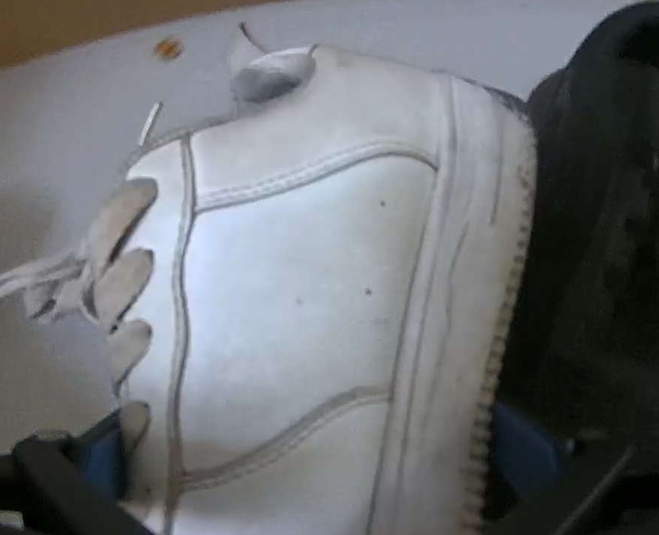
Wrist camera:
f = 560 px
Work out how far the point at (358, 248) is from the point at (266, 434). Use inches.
1.6 in

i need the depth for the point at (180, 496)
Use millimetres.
102 mm

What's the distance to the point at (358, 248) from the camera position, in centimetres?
11.0 cm

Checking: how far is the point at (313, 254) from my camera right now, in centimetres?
11.0 cm

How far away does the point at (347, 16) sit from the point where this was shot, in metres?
0.297 m

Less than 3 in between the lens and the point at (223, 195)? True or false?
false

